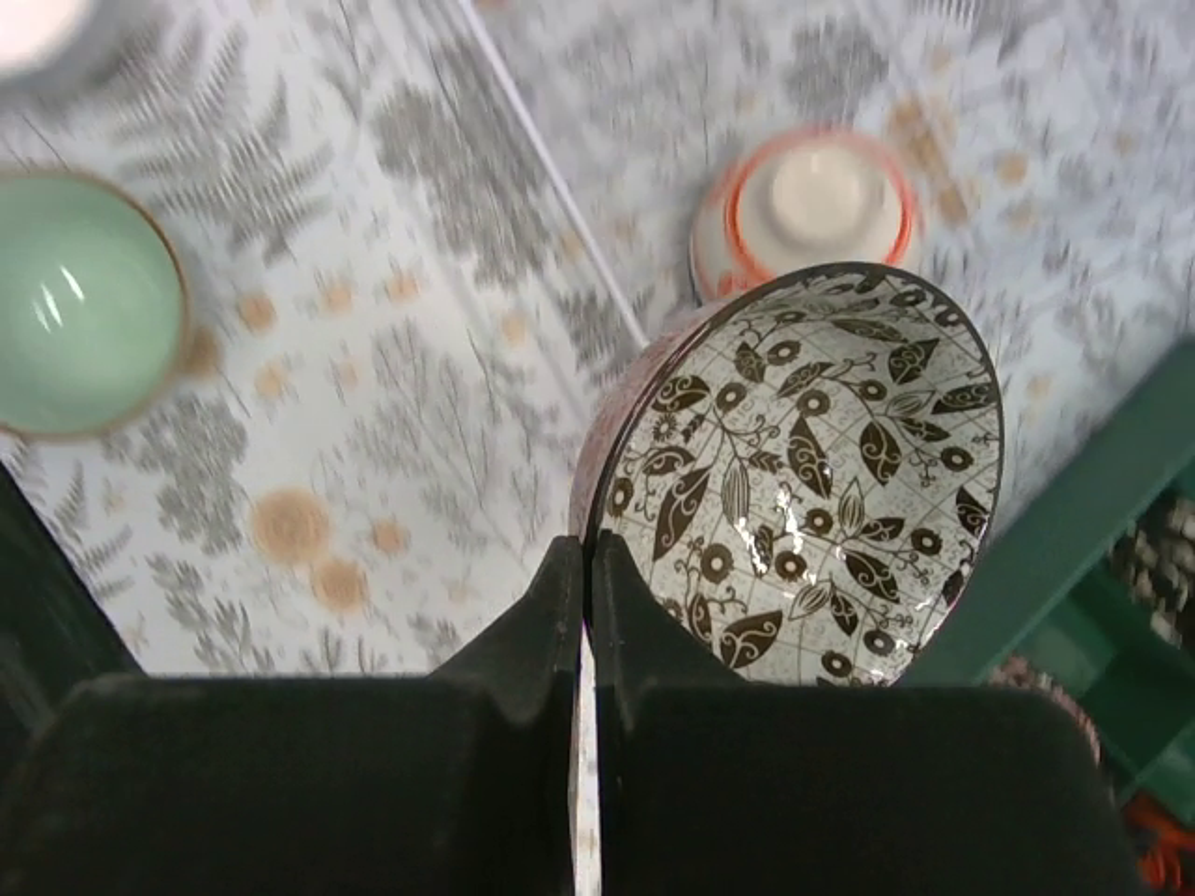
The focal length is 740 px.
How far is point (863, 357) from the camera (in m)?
0.187
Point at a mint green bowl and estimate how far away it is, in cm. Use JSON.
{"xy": [94, 290], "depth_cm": 37.2}
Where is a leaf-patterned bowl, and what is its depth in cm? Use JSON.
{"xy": [794, 458], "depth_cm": 20.7}
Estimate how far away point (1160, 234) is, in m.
0.425
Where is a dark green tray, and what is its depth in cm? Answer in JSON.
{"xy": [1042, 602], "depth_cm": 34.7}
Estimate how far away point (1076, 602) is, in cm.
42.6
